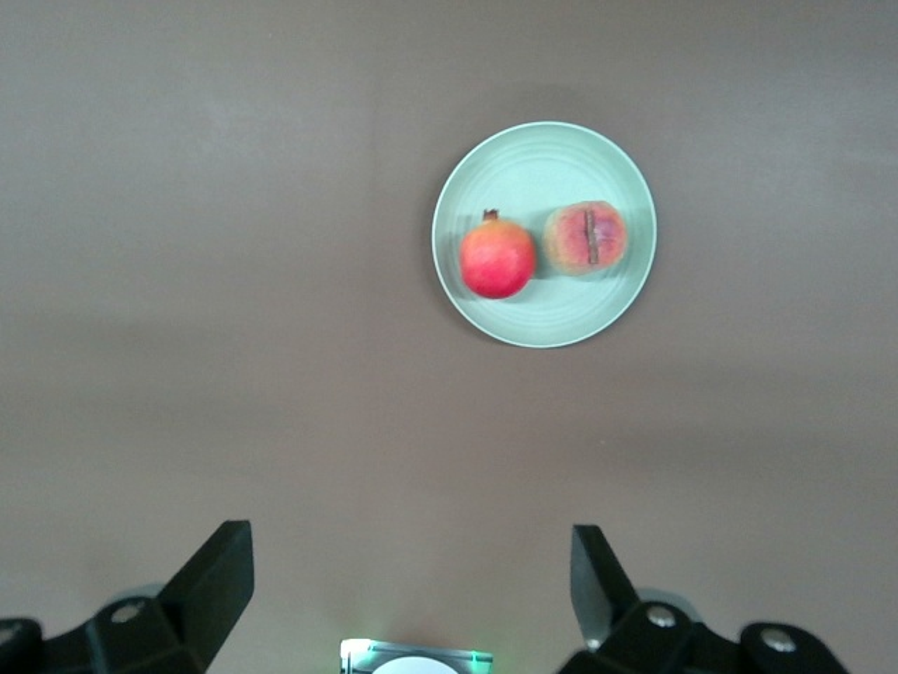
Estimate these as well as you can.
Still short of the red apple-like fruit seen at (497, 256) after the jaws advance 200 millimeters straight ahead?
Yes.

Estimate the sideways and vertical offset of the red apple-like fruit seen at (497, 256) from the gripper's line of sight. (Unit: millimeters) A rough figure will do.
55 to the right and 96 up

